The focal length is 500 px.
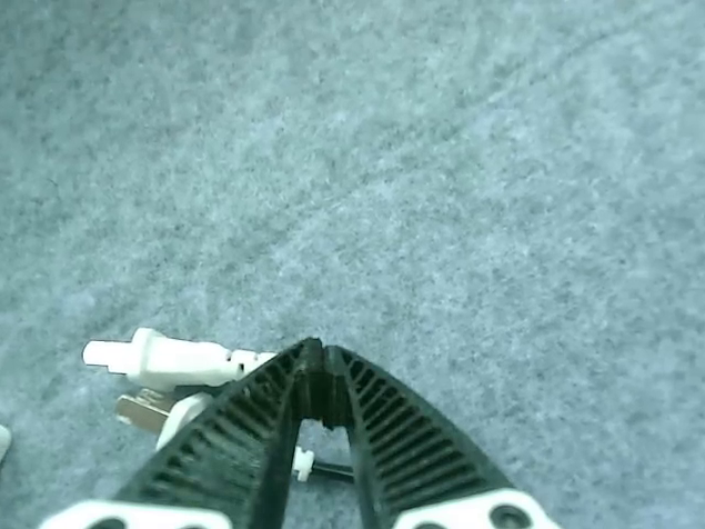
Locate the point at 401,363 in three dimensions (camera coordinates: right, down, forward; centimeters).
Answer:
(1.9, 3.9, 19.7)

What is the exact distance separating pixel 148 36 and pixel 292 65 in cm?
8.6

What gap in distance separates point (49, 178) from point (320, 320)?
0.159 m

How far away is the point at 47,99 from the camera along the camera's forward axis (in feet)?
0.893

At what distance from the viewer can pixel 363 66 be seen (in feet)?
0.806

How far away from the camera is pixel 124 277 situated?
0.753 ft

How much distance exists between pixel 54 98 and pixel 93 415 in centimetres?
17.2

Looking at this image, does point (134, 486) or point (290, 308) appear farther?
point (290, 308)

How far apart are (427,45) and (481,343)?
14.7 centimetres

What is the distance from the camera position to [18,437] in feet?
0.685

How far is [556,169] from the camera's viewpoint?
212 millimetres

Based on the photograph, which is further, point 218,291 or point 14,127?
point 14,127

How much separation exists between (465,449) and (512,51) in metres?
0.204

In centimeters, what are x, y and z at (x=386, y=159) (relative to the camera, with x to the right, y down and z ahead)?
(1.6, -4.8, 22.9)

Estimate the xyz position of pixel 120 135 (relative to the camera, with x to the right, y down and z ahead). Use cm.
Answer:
(-11.7, -6.5, 25.8)

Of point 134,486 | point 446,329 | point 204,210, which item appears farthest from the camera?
point 204,210

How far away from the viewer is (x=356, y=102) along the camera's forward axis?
241 mm

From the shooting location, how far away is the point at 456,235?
8.32 inches

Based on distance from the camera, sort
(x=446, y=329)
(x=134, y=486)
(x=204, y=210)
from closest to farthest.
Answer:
(x=134, y=486), (x=446, y=329), (x=204, y=210)

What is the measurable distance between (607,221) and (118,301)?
21.1cm

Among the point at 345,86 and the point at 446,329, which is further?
the point at 345,86

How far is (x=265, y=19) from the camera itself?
26.5cm

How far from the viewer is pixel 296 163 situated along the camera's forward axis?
236 millimetres
